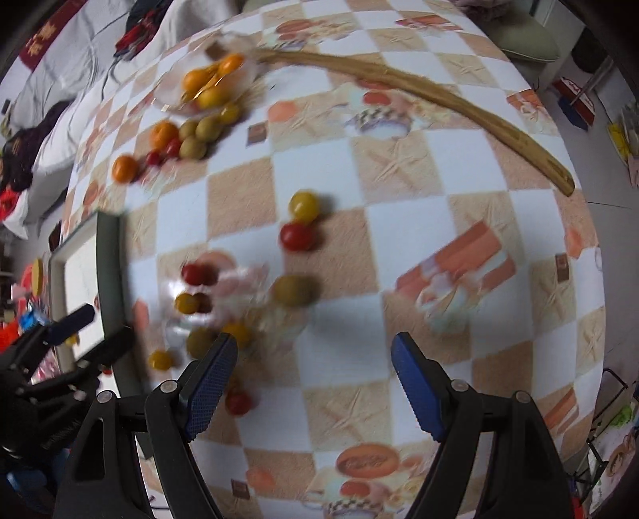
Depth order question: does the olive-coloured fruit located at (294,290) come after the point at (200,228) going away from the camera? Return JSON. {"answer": false}
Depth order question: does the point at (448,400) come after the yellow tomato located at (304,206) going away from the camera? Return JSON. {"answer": false}
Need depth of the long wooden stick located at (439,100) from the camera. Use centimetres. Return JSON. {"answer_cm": 15.9}
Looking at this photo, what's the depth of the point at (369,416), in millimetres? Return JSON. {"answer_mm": 160}
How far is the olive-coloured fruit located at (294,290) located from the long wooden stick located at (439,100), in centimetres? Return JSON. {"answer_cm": 21.0}
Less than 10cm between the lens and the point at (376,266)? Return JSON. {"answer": false}
